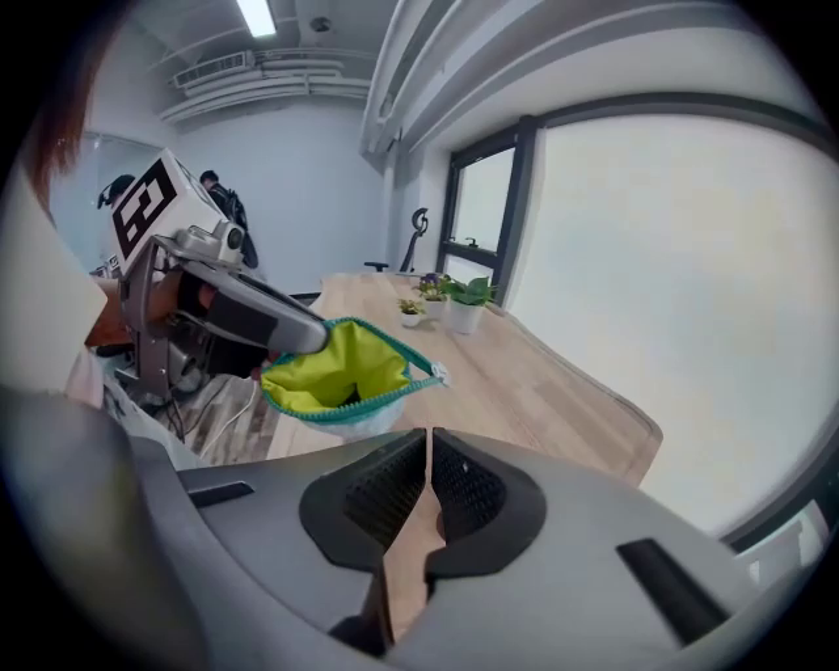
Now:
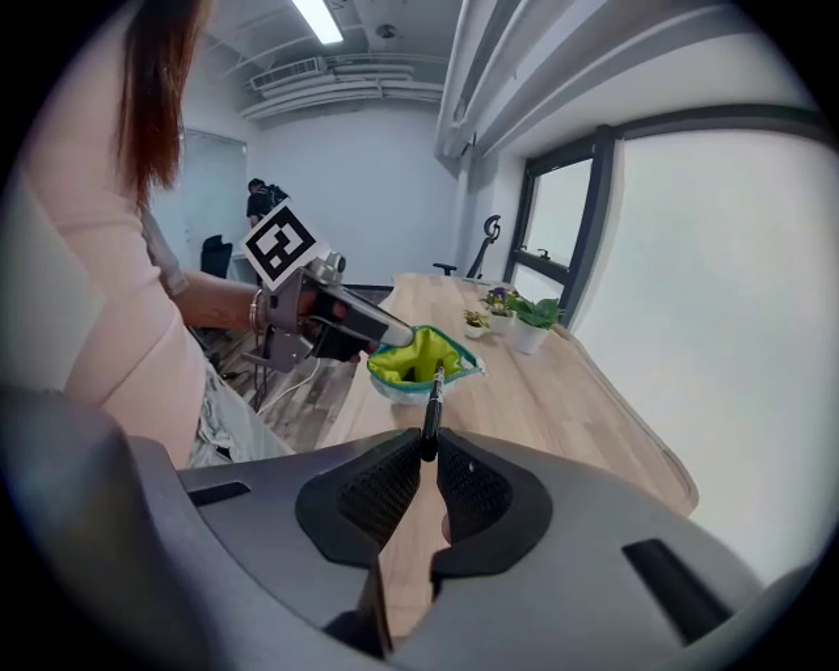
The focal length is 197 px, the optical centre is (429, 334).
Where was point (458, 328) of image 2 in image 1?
[393, 319]
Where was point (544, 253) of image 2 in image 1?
[472, 241]
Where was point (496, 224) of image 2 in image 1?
[423, 217]
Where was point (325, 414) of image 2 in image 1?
[270, 440]
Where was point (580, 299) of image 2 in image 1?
[509, 280]
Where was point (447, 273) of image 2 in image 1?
[379, 270]
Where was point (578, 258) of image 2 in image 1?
[504, 242]
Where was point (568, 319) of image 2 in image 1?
[501, 298]
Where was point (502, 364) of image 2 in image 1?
[444, 347]
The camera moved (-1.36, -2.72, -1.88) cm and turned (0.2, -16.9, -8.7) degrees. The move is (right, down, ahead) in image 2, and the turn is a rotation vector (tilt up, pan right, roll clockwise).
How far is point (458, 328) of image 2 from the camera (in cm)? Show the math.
Match in image 1: (393, 319)
Lens distortion: small
Without the rotation = (393, 319) rotated by (-0.2, 16.9, 8.7) degrees = (454, 319)
Shift in y = 319 - 328 = -9 px, too small to triangulate
Depth by eye ≈ 65.1 cm
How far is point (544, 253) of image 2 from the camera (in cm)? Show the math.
Match in image 1: (472, 241)
Lens distortion: too large to triangulate
Depth by eye ≈ 134.2 cm
